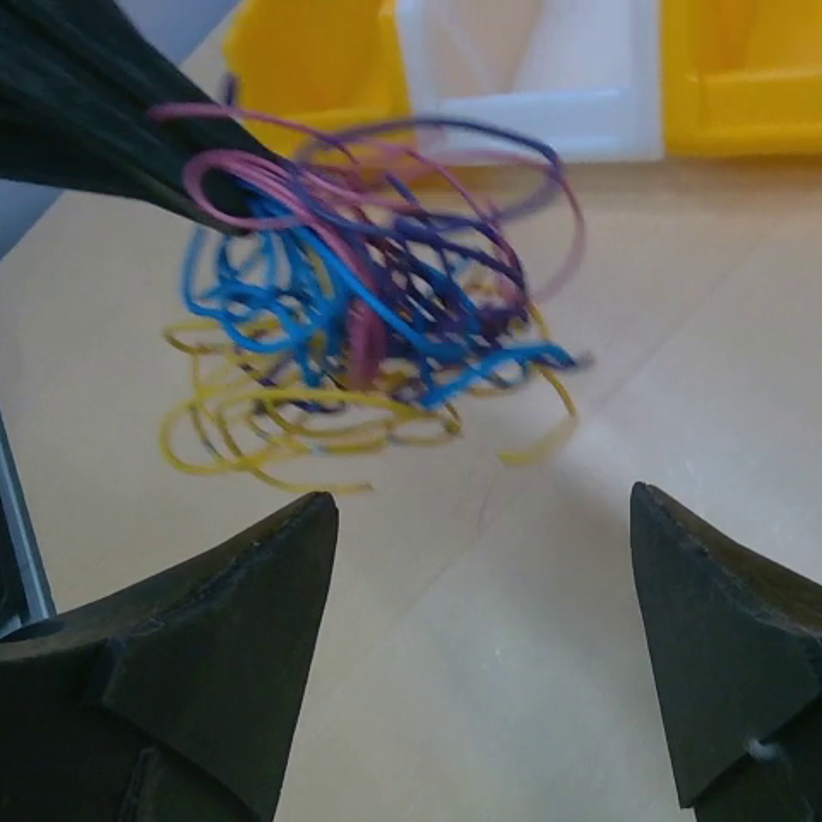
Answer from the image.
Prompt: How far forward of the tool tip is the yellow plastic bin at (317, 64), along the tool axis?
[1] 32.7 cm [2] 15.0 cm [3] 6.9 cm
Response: [1] 32.7 cm

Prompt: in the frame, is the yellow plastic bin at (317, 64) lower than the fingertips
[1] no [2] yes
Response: [1] no

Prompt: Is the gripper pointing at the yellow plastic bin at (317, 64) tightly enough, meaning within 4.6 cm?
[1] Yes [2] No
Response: [2] No

